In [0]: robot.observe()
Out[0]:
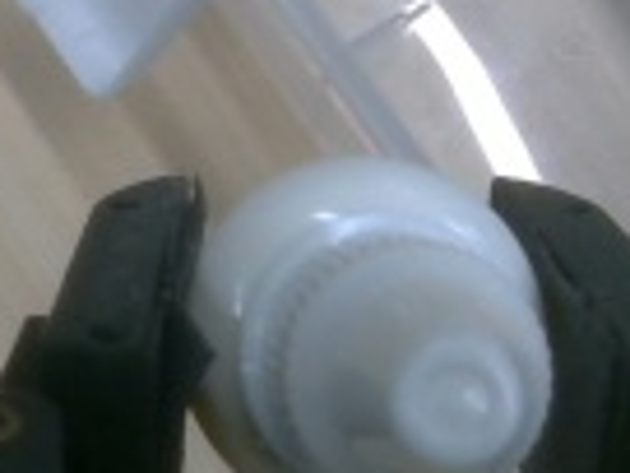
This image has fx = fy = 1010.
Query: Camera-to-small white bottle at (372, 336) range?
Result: Roughly 7.3 centimeters
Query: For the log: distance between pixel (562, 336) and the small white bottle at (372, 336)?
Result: Roughly 2.1 centimeters
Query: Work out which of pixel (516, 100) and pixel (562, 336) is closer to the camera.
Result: Pixel (562, 336)
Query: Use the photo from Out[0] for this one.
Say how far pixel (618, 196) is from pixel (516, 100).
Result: Roughly 3.7 centimeters
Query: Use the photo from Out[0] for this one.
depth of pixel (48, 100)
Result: Roughly 25.6 centimeters
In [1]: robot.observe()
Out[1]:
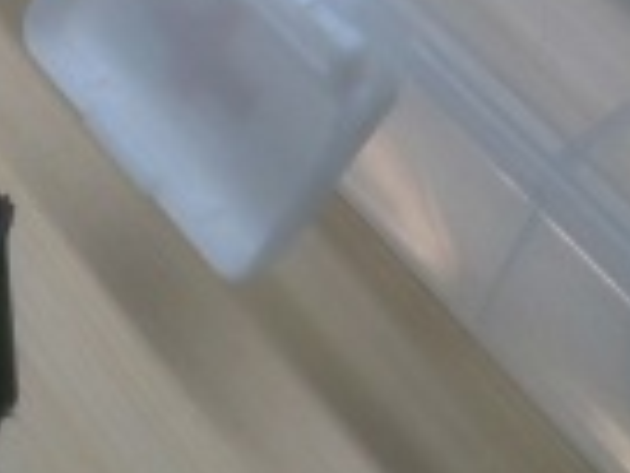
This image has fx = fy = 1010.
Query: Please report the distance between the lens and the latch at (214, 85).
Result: Roughly 17.5 centimeters
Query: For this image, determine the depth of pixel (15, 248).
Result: Roughly 23.1 centimeters
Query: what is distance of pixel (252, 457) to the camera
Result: Roughly 21.7 centimeters
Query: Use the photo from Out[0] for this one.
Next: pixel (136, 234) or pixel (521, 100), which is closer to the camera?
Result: Pixel (136, 234)
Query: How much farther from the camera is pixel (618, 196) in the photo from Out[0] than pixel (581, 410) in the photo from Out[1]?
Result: 4.9 centimeters
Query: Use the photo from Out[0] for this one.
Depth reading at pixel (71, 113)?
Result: Roughly 25.7 centimeters
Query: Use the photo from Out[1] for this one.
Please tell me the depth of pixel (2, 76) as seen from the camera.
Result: Roughly 24.6 centimeters
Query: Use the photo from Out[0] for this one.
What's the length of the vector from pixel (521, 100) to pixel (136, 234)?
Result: Roughly 19.1 centimeters
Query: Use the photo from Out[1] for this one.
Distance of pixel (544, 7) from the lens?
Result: Roughly 25.2 centimeters
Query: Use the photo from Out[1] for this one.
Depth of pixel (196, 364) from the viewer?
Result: Roughly 22.3 centimeters
